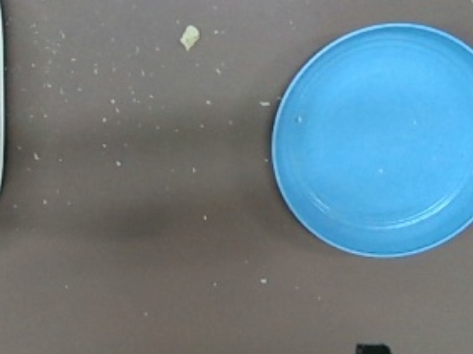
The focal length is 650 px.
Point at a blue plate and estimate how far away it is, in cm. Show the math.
Location: (393, 121)
Endpoints: (391, 24), (391, 255)
Size in the image = 255 - 24 = 231 px
Physical size ≈ 19.8 cm
Distance = focal length * physical size / size in the image = 650 * 19.8 / 231 = 55.7 cm
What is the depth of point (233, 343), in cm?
59.4
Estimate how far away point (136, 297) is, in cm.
58.4
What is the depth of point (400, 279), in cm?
58.4
